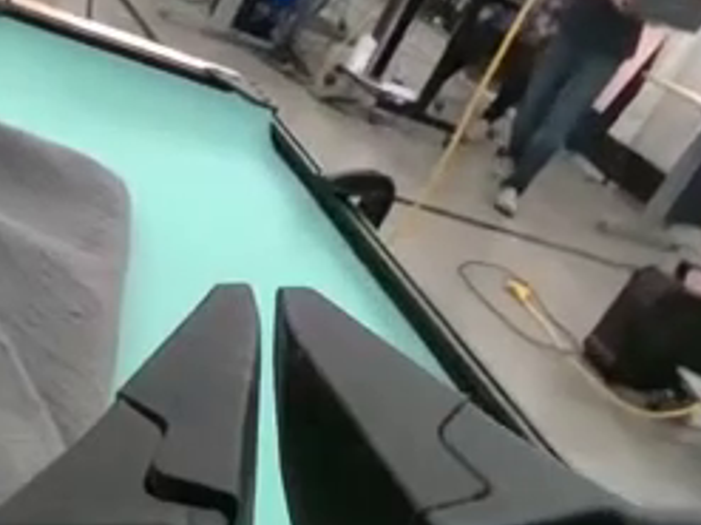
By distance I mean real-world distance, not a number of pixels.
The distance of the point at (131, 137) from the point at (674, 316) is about 2.966 m.
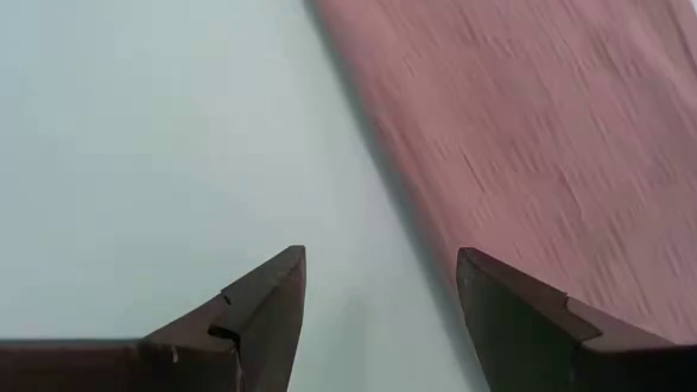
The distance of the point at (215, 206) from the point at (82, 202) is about 0.050 m.
